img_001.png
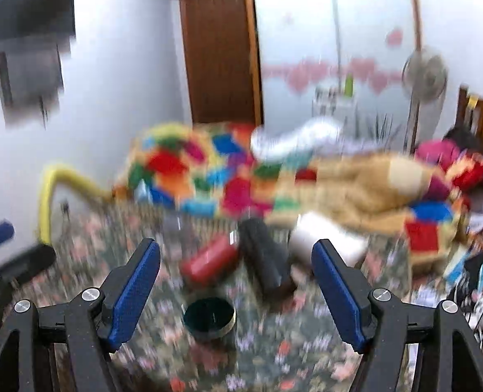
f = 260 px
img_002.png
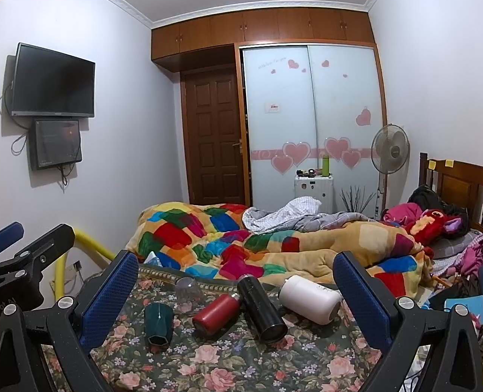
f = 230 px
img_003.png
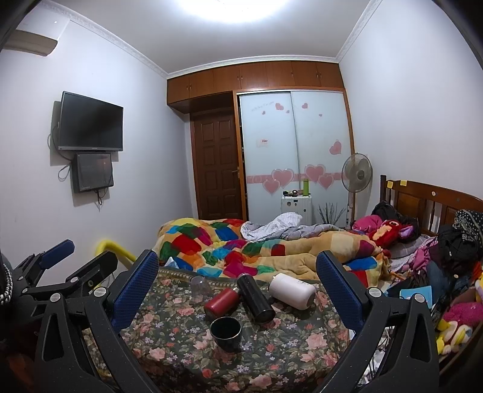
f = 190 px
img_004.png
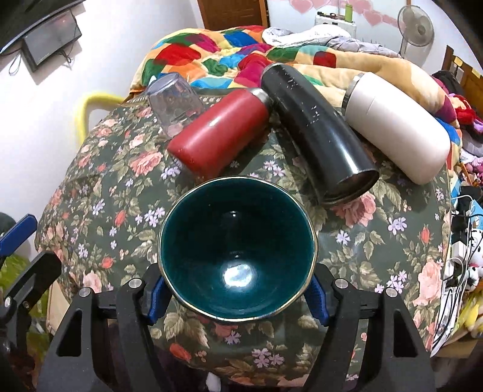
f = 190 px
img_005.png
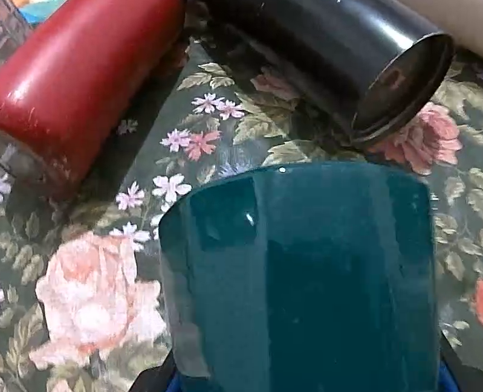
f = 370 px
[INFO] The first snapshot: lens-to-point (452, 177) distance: 0.788 m
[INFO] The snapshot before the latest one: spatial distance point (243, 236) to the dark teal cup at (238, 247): 0.009 m
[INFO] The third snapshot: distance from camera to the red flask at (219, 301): 0.481 m
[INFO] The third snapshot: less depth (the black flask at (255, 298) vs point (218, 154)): the black flask at (255, 298)
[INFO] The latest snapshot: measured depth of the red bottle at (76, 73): 0.125 m
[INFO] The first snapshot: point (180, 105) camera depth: 2.873 m
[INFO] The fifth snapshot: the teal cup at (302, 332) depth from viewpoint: 0.064 m
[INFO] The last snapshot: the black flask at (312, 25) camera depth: 0.130 m
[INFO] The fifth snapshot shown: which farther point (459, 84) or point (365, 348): point (459, 84)
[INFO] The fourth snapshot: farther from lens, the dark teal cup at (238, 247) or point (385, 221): point (385, 221)
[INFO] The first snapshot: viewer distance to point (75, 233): 0.655 m
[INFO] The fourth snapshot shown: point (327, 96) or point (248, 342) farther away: point (327, 96)
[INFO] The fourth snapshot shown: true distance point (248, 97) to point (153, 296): 0.188 m
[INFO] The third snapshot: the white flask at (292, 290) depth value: 0.468 m
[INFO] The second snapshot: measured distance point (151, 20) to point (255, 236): 2.607 m
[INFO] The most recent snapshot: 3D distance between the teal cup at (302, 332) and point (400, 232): 0.028 m
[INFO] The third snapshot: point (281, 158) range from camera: 2.278 m
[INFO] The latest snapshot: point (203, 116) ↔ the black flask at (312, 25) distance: 0.065 m
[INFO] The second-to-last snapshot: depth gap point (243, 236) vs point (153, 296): 0.052 m
